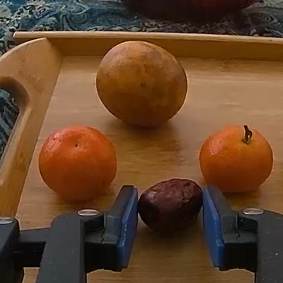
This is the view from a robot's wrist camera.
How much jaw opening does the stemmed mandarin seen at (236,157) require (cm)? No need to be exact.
4
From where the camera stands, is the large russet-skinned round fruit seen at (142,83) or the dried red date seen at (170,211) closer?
dried red date
